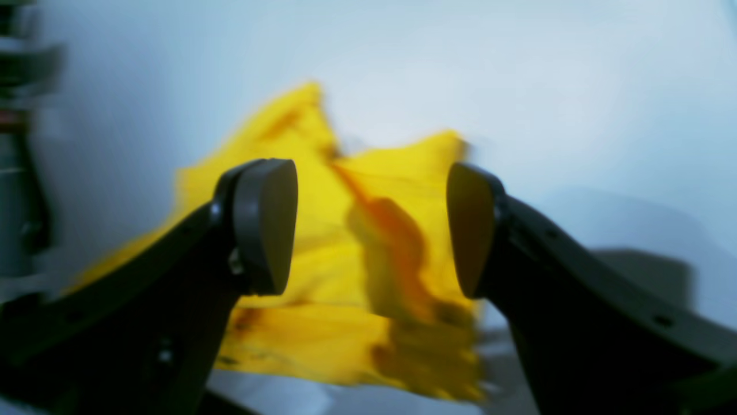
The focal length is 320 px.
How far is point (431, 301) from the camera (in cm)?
17.7
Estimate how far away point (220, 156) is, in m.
0.29
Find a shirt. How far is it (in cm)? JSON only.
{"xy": [323, 323], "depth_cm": 23.2}
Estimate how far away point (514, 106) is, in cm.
14.7
